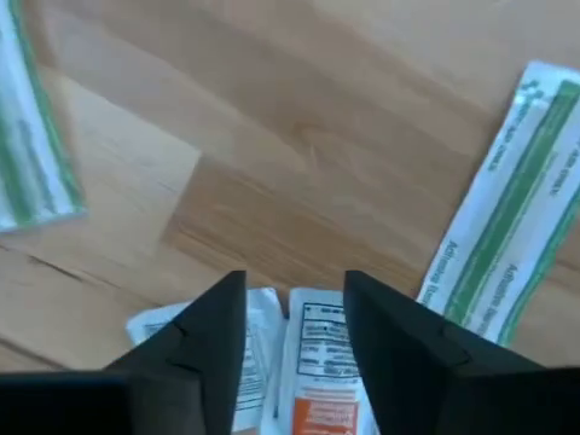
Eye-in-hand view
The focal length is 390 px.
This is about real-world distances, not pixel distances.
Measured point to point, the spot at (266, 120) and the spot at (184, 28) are 0.03 m apart.
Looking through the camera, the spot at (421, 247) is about 0.12 m away.
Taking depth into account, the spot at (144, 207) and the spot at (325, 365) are 0.08 m apart.
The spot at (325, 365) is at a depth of 0.13 m.
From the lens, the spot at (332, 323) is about 0.13 m away.
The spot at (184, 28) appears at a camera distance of 0.11 m.
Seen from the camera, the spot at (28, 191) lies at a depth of 0.11 m.
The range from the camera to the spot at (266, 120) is 0.12 m.
